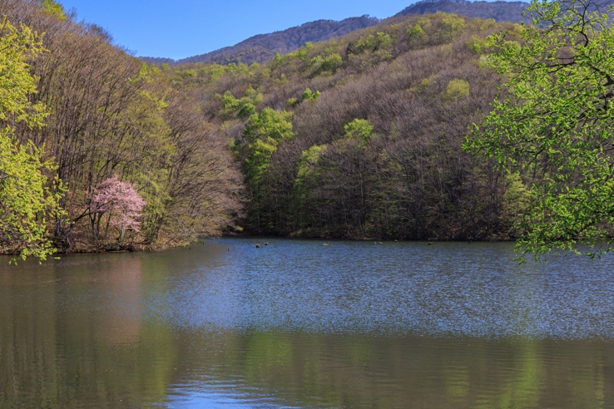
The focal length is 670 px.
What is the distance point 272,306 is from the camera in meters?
23.1

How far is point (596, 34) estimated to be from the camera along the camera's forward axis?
1469 cm

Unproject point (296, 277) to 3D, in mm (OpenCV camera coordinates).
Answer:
(-515, 3585, 32684)

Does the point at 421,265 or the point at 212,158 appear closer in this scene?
the point at 421,265

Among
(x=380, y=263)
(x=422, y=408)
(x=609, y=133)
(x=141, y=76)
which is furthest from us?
(x=141, y=76)

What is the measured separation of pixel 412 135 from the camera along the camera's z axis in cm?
7522

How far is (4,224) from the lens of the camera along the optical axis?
1331 cm

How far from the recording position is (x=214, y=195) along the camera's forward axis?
2252 inches

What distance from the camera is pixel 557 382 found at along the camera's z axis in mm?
12754

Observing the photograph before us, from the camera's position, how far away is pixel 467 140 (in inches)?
623

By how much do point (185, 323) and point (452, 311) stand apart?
8613mm

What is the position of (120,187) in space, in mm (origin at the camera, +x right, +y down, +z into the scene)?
(-13126, -1193, 46615)

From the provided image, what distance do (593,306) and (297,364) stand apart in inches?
503

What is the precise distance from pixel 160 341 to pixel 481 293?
13.9 m

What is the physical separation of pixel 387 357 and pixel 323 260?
2830 cm

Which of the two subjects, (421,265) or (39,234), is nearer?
(39,234)

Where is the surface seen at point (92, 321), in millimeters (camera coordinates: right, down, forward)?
(-6295, 3433, 19302)

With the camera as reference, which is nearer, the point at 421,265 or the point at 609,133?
the point at 609,133

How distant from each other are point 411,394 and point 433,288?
16207 mm

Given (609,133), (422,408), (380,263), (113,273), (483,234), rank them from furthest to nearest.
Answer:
(483,234)
(380,263)
(113,273)
(609,133)
(422,408)

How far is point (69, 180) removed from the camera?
44144 mm

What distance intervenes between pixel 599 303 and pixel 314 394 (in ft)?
48.9

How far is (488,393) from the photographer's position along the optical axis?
11827mm
